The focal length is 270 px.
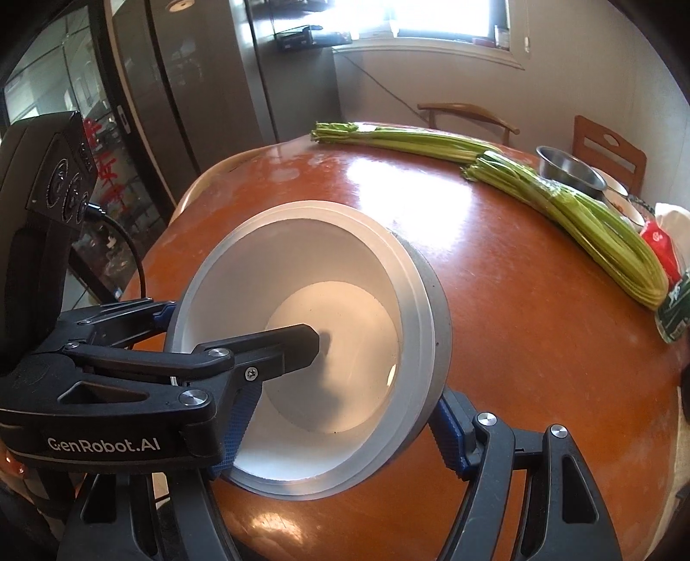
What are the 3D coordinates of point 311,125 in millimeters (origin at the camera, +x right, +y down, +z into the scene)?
(-130, -763, 1014)

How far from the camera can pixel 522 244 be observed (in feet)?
0.94

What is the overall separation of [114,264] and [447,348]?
1.60m

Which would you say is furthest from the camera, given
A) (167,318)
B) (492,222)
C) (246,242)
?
(492,222)

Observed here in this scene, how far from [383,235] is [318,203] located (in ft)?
0.10

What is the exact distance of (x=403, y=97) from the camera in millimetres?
1018

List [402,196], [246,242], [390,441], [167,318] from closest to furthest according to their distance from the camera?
[390,441] → [246,242] → [167,318] → [402,196]

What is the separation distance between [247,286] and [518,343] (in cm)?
23.4

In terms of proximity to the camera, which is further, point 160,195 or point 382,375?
point 160,195

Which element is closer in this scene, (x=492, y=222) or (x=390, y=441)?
(x=390, y=441)

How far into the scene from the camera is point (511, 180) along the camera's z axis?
0.34 meters

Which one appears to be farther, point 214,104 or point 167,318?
point 214,104

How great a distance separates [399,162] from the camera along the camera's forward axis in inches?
17.58

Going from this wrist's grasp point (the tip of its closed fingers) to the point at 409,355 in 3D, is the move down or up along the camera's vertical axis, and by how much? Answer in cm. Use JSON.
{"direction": "up", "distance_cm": 1.9}

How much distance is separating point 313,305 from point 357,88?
1417 mm

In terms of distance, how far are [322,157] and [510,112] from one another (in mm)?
1056

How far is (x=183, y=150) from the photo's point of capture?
0.99m

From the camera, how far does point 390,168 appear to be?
43.4 centimetres

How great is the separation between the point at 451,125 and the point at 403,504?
1.41 meters

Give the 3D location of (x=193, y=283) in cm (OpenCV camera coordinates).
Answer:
(-6.8, -0.6, 11.0)

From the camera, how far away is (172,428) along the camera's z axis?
0.05 metres

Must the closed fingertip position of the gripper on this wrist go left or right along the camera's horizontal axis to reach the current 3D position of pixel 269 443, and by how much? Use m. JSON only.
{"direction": "left", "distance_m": 0.033}

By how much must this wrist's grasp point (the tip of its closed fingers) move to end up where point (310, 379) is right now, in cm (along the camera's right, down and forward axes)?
(-1.5, 0.4, -0.6)

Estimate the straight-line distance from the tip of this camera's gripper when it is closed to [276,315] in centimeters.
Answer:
4.3

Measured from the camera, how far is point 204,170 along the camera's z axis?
1.05 meters

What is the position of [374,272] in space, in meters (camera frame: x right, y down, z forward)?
(0.014, -0.009, 0.106)

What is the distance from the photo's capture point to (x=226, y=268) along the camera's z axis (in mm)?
113
